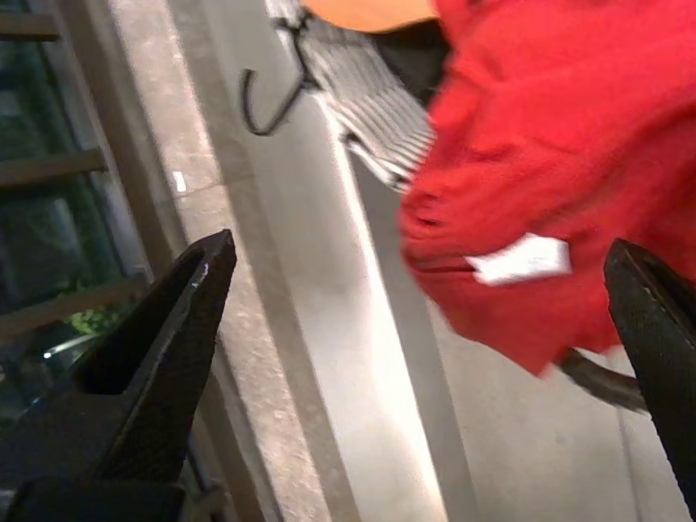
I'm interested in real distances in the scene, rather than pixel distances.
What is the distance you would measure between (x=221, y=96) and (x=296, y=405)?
34.1 cm

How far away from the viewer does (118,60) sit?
501 mm

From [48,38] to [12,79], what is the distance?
4.9 centimetres

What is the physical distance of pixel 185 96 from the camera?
1.651ft

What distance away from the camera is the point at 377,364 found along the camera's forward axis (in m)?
0.674

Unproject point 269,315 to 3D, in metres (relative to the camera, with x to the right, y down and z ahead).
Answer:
(-0.086, 0.059, 0.558)

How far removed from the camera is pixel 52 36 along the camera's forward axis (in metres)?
0.479

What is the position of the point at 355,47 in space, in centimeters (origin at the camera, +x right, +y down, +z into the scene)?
(0.4, -13.8, 33.2)

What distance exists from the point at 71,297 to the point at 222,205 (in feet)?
0.545

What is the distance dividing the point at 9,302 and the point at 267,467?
0.350 m

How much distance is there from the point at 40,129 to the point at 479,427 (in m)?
0.665

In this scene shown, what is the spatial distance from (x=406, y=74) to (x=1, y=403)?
431mm

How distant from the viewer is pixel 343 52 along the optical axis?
12.85 inches

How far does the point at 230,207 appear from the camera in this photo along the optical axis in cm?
53.4

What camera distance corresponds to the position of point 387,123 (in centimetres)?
32.6

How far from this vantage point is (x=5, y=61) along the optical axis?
18.52 inches

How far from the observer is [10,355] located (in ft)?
1.491

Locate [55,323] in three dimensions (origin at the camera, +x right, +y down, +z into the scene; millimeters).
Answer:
(-270, 58, 479)
